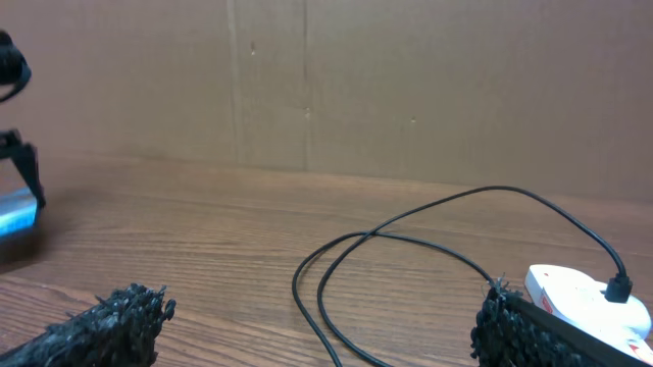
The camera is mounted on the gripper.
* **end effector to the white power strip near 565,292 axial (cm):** 15.1
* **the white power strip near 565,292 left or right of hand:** right
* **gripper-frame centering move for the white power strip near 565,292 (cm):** 21.2 to the right, then 13.6 down
